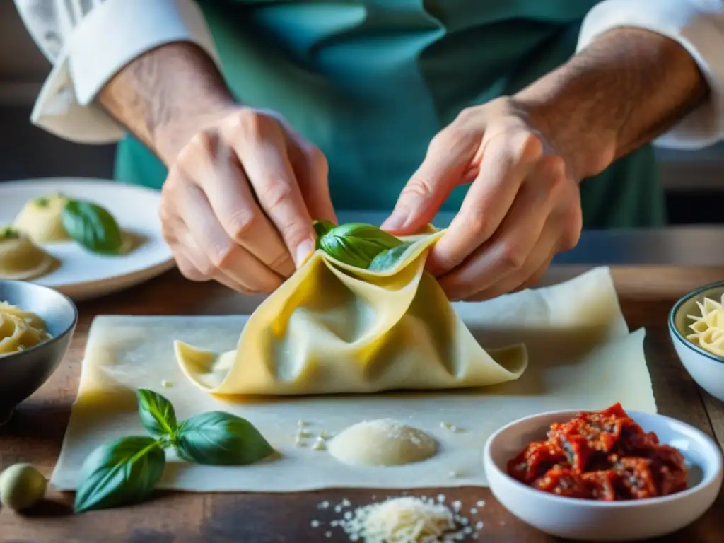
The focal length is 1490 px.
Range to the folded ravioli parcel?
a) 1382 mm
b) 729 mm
b)
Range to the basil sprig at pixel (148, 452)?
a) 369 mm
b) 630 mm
b)
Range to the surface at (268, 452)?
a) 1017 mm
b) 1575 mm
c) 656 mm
c)
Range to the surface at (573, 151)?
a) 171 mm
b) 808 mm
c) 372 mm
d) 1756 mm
b)
